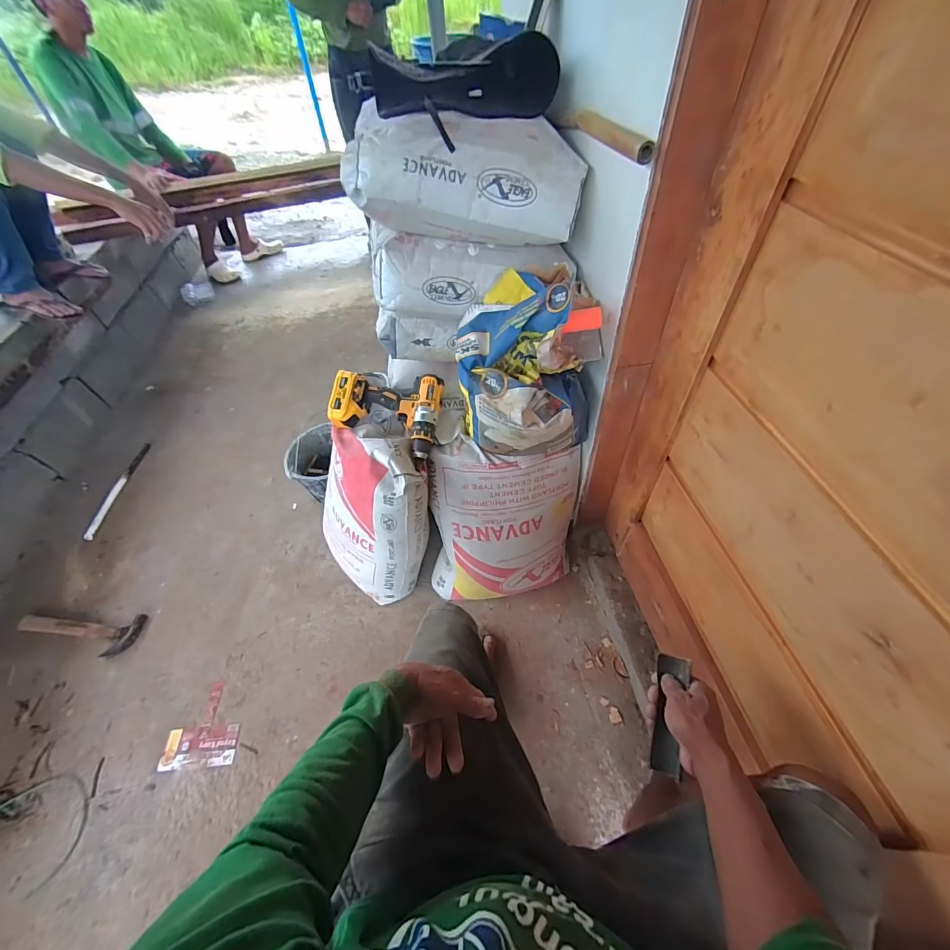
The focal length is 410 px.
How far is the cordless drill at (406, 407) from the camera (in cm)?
88.8
